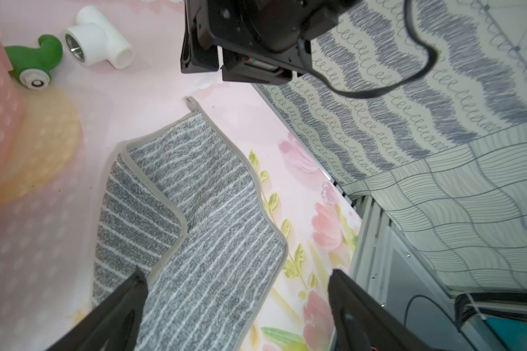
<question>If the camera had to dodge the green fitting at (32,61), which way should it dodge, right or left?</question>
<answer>right</answer>
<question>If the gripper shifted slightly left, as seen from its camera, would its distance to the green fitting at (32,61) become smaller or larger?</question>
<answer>smaller</answer>
